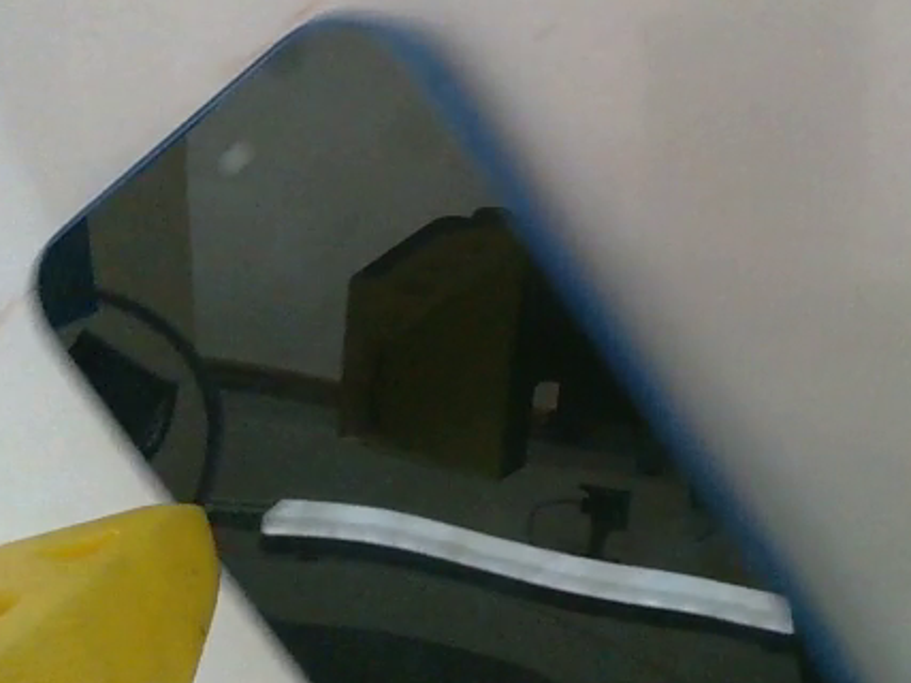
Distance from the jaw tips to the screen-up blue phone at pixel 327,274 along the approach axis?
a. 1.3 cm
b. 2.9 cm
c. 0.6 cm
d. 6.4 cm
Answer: b
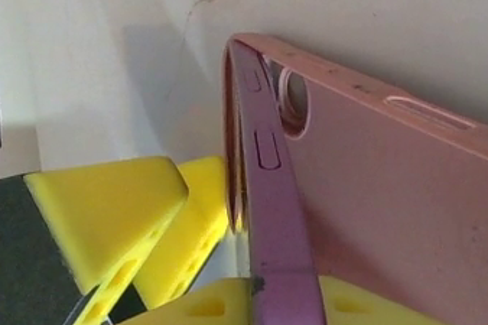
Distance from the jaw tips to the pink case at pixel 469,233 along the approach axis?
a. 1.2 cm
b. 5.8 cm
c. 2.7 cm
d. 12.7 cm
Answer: a
